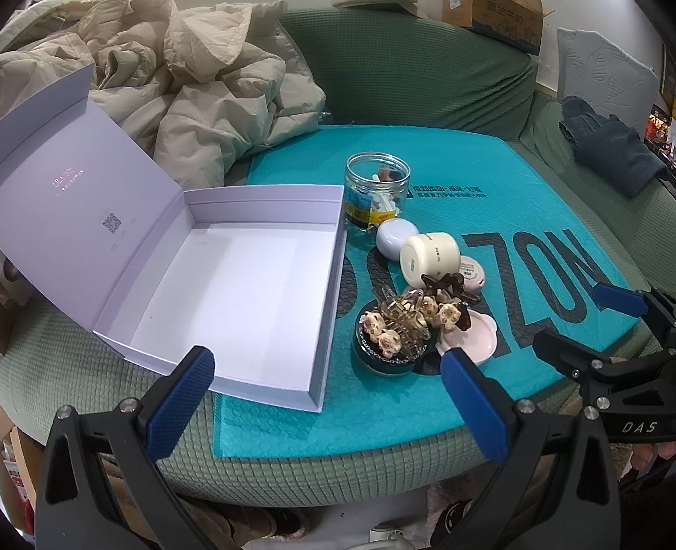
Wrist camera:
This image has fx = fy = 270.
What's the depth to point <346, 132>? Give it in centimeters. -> around 54.7 centimetres
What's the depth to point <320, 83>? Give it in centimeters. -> around 52.0 centimetres
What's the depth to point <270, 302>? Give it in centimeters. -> around 25.7 centimetres
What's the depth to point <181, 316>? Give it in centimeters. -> around 24.7 centimetres
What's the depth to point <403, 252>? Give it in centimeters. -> around 26.4 centimetres
